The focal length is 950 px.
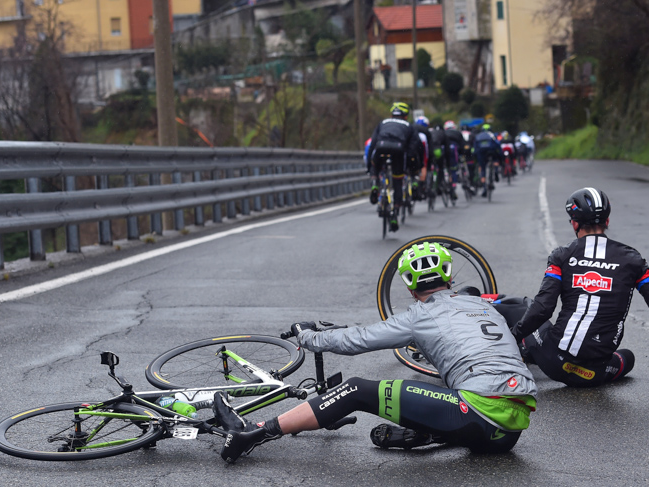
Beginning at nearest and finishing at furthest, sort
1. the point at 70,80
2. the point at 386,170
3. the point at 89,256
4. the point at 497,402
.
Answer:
1. the point at 497,402
2. the point at 89,256
3. the point at 386,170
4. the point at 70,80

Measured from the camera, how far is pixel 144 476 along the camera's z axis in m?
3.97

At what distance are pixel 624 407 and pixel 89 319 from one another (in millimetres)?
3948

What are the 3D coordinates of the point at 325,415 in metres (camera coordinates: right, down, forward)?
(0.00, 0.78, 4.32)

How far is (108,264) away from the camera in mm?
9939

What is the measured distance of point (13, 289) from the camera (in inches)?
322

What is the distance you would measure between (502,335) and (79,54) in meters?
63.1

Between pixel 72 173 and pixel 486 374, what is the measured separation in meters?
6.87

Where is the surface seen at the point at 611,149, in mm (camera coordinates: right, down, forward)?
(16449, -5388, 54510)

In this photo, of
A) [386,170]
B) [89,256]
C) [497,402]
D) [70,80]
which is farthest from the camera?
[70,80]

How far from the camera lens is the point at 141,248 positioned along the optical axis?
456 inches

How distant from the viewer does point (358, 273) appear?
31.5 ft

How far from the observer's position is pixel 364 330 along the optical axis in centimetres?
449

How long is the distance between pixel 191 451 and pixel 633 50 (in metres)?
51.8

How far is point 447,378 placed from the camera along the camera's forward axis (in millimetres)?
4412

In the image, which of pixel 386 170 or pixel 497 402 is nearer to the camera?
pixel 497 402

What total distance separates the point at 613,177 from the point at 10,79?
1123 inches

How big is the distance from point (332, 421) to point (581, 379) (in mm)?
1738

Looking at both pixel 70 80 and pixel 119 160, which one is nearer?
pixel 119 160

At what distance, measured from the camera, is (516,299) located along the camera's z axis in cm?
563

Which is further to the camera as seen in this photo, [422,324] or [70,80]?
[70,80]

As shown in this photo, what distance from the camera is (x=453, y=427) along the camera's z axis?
415 cm

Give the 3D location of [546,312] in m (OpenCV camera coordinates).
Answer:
(1.21, 0.37, 5.17)
